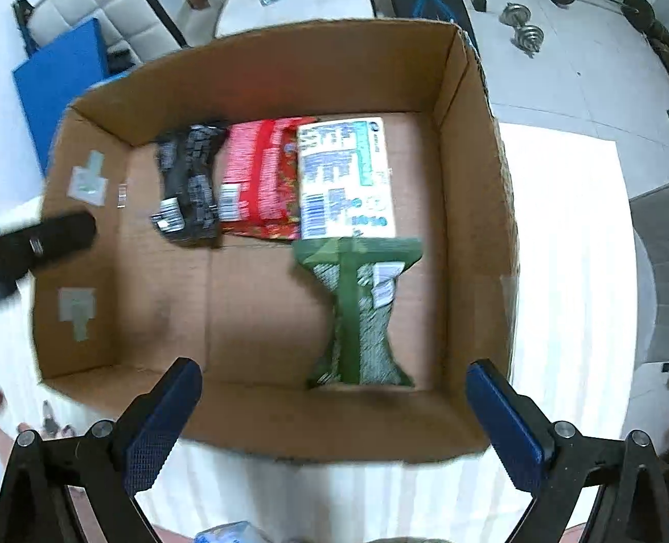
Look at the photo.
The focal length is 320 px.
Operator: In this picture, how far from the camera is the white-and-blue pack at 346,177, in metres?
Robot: 0.201 m
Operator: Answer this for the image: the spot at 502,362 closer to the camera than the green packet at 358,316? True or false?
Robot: true
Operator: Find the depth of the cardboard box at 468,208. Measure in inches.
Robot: 7.3 in
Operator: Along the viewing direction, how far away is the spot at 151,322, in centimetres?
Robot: 26.3 cm
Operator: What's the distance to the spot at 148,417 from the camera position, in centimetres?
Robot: 6.8 cm
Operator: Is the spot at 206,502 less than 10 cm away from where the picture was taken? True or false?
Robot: false
